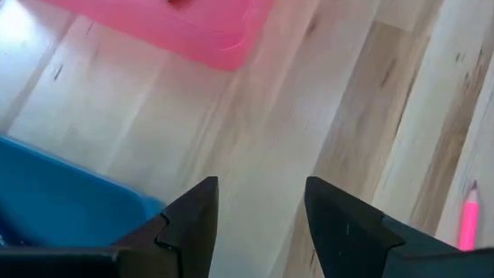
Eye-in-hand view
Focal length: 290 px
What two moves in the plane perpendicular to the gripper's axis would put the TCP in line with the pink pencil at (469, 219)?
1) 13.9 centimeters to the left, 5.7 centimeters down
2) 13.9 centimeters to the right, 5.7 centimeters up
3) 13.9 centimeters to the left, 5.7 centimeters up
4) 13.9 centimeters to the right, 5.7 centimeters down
4

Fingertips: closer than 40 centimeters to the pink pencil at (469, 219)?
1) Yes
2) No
1

